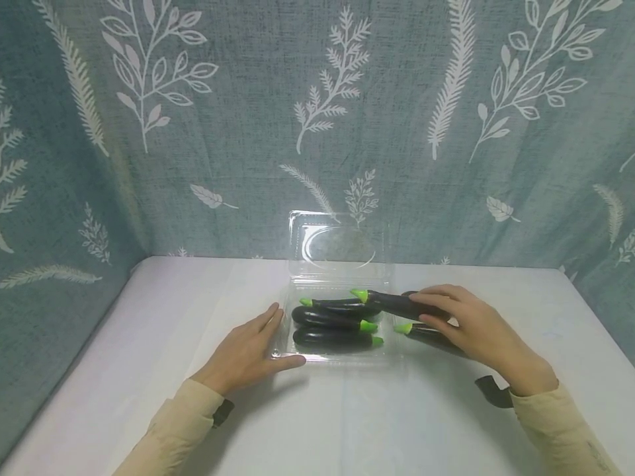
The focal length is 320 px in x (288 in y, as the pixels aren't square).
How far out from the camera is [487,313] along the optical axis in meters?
0.410

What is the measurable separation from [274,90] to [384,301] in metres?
0.444

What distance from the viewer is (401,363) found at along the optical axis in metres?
0.560

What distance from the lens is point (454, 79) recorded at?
530mm

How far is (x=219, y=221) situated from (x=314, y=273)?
0.808 ft

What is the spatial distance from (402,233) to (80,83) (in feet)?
2.128

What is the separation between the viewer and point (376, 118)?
58.4 centimetres

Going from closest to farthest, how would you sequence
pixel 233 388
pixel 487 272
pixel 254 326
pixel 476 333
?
pixel 476 333 → pixel 233 388 → pixel 254 326 → pixel 487 272

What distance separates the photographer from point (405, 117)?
575mm

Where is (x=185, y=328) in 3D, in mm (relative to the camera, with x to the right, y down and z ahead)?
(-248, 190, 614)

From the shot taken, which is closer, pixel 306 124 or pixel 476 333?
pixel 476 333

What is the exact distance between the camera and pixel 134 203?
688 mm

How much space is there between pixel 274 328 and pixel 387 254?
32.9cm

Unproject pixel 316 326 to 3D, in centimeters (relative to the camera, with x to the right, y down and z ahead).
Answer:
(-0.2, 18.5, 60.3)

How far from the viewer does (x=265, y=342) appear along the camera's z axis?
1.647 ft

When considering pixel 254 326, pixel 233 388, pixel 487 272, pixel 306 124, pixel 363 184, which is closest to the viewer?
pixel 233 388

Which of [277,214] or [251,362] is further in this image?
[277,214]

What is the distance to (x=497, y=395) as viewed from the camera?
1.398 feet

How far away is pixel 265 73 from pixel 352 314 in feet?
1.644

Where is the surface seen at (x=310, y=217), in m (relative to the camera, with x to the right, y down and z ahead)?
(-0.014, -0.049, 0.710)

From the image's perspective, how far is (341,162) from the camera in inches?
24.97

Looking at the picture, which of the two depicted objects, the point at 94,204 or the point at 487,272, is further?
the point at 487,272

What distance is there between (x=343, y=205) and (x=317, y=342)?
0.318 m
